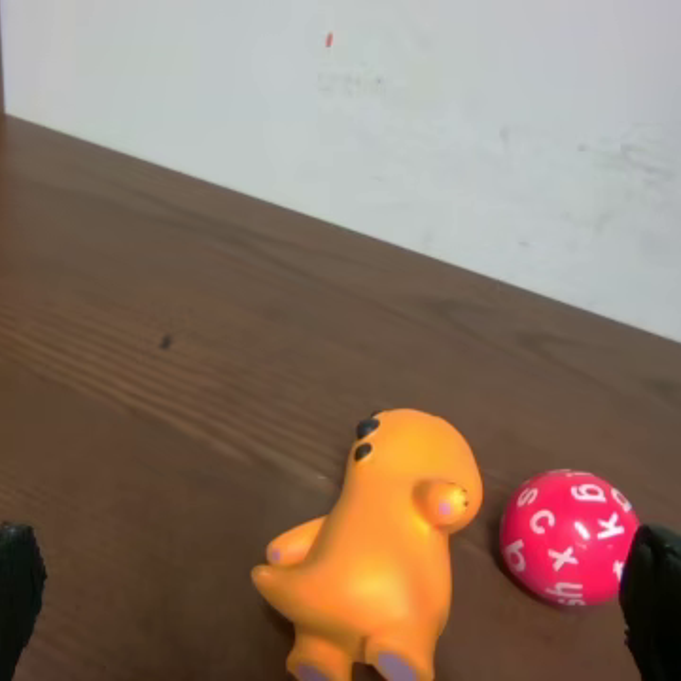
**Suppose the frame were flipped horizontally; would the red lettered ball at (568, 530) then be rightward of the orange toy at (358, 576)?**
No

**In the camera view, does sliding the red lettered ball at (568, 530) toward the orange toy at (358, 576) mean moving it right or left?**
Left

